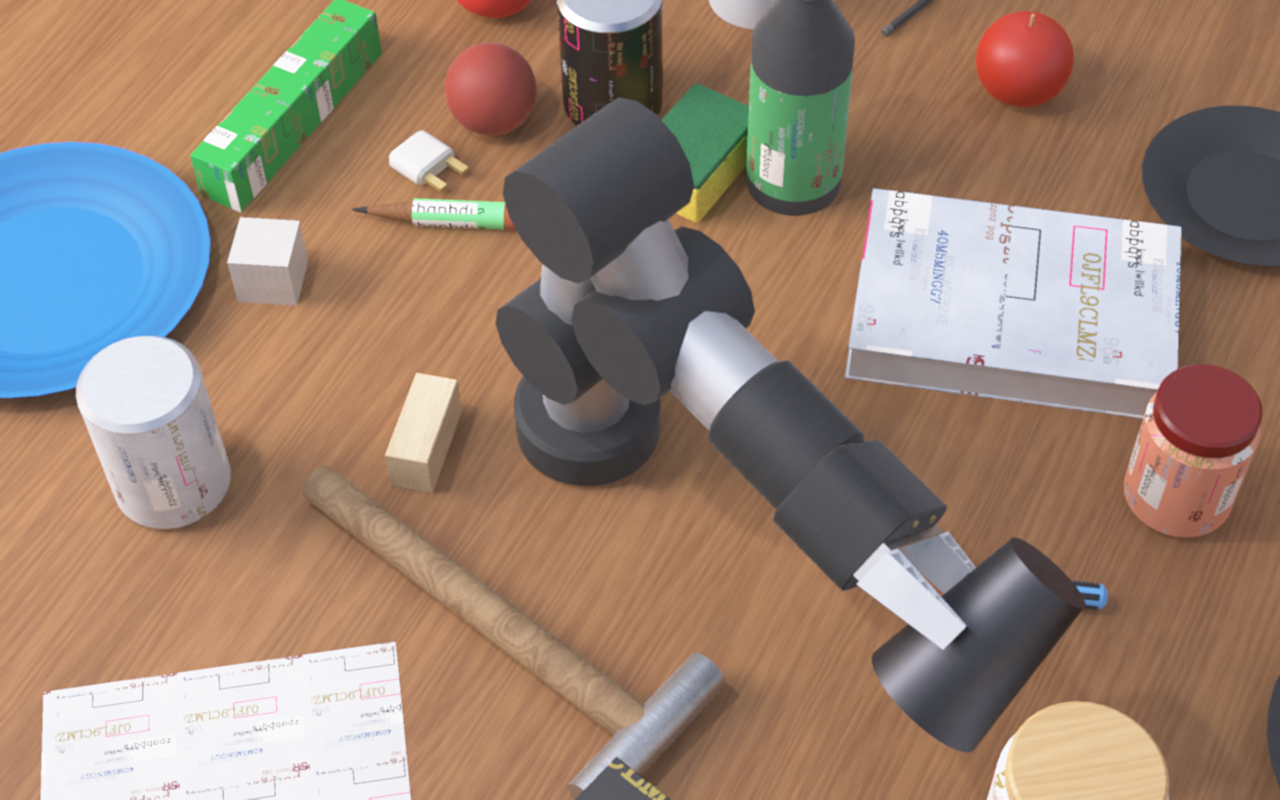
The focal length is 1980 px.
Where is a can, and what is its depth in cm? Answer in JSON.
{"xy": [154, 431], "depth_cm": 116.9}
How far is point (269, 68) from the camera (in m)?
1.50
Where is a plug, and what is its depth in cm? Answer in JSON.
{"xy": [425, 160], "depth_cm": 142.1}
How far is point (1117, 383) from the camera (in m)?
1.27
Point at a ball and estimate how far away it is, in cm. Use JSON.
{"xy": [490, 89], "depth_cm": 140.6}
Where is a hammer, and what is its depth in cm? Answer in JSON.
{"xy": [527, 637], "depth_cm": 117.2}
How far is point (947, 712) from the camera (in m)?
1.05
